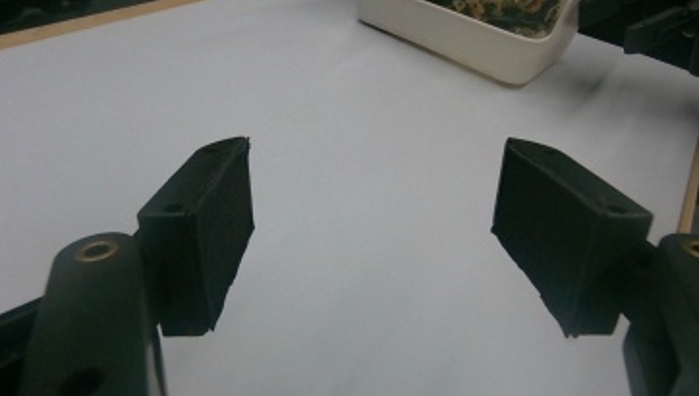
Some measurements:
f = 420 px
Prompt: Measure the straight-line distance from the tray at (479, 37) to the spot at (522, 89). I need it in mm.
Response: 67 mm.

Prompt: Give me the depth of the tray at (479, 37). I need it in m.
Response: 0.389 m.

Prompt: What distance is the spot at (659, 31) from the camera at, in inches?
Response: 12.4 in.

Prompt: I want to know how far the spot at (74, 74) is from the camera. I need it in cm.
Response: 33.5 cm.

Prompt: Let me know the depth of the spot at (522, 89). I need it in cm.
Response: 40.6 cm.

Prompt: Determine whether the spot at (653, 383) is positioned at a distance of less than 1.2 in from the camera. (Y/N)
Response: N.

